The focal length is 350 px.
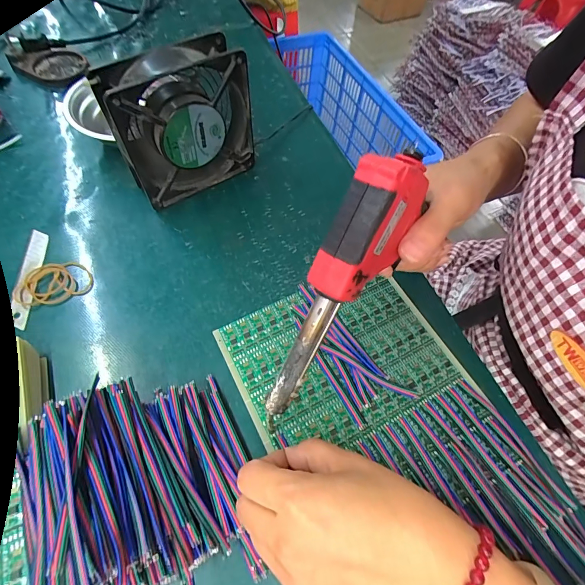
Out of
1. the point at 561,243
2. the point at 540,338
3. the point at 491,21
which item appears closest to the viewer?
the point at 561,243

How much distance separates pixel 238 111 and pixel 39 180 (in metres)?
0.22

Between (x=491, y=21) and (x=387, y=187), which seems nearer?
(x=387, y=187)

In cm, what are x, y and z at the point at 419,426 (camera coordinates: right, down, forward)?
(9.4, 9.9, 26.0)

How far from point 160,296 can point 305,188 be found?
0.19 m

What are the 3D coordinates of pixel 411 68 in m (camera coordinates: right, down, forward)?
(0.488, -0.914, 1.434)

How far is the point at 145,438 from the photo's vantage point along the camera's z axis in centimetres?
22.0

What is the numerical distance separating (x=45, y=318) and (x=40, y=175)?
0.17 meters

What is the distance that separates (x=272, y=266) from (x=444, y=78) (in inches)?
56.59

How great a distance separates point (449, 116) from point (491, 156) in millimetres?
1303

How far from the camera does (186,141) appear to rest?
31.4 cm

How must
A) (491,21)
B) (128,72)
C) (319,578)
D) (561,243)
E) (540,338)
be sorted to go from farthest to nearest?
(491,21)
(128,72)
(540,338)
(561,243)
(319,578)

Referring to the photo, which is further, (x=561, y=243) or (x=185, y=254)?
(x=185, y=254)

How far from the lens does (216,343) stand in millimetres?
287

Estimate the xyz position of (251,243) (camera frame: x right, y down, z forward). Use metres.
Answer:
(-0.039, -0.047, 0.338)

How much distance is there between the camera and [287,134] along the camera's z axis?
414 mm

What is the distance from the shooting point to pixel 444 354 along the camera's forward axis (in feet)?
0.94

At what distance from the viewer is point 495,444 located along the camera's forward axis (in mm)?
254

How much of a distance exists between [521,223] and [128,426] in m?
0.30

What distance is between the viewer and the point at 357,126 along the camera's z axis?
113.9 cm

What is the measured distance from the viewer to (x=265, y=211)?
357 millimetres

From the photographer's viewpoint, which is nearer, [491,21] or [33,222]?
[33,222]

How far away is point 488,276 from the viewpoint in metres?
0.39
